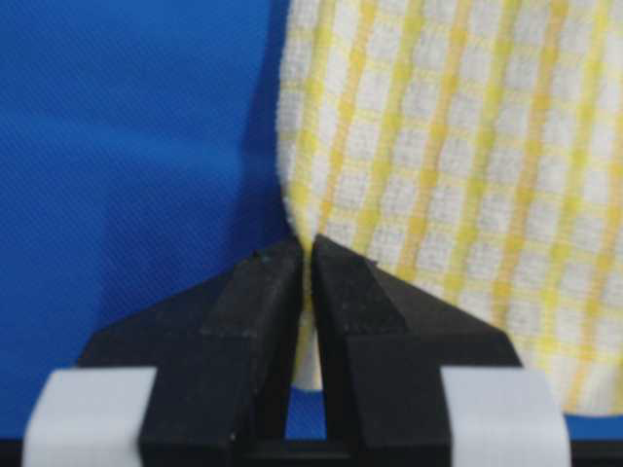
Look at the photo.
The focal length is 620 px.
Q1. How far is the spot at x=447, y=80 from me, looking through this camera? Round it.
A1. about 17cm

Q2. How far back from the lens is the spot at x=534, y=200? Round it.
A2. about 17cm

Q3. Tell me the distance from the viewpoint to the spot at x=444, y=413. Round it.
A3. about 7cm

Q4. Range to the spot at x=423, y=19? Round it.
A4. about 17cm

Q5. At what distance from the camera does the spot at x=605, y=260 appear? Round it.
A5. about 17cm

